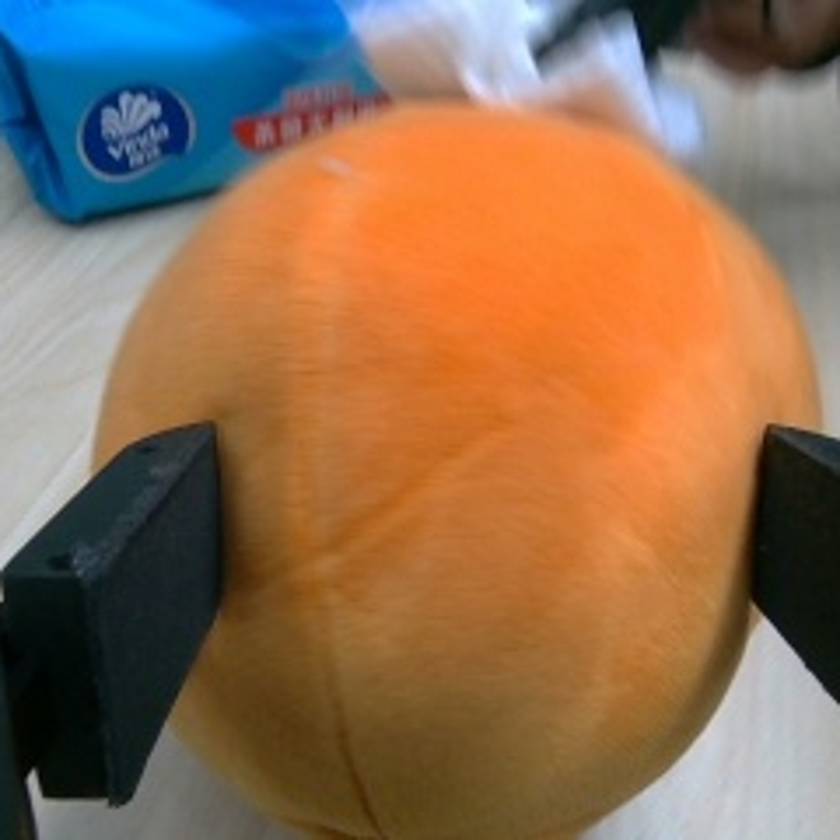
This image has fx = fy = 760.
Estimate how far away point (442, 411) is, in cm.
8.2
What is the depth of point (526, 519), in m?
0.081
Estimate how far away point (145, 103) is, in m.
0.237
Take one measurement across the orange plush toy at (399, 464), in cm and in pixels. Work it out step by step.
Actual size ≈ 8.5 cm
Opposite edges: (113, 372), (746, 576)
Size in the image = √((746 − 113)² + (576 − 372)²) = 665 px
